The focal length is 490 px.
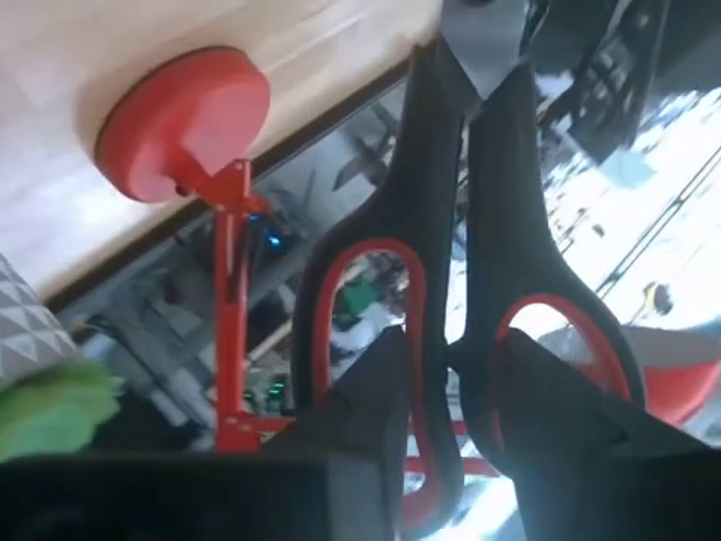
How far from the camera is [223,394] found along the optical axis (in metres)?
0.42

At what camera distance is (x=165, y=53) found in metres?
0.33

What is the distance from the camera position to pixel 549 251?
0.327ft

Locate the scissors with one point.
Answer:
(460, 271)

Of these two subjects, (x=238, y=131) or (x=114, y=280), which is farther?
(x=114, y=280)

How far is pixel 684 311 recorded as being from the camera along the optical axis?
309.5 cm

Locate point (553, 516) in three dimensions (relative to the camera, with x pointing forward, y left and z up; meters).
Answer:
(0.065, -0.027, -0.034)

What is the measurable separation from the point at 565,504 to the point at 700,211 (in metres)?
3.96

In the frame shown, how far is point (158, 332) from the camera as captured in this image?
286.3 cm

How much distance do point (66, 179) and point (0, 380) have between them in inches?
7.02

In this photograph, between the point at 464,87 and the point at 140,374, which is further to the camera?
the point at 140,374

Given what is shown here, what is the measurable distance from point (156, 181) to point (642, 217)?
361.3 cm

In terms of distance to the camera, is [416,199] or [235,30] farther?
[235,30]

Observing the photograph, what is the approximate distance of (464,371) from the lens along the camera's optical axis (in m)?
0.10

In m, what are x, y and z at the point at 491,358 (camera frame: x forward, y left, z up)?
(0.089, -0.025, -0.016)

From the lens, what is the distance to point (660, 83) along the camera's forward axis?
0.27 metres

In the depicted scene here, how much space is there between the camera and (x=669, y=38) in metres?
0.25

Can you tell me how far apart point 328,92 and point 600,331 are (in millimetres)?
532
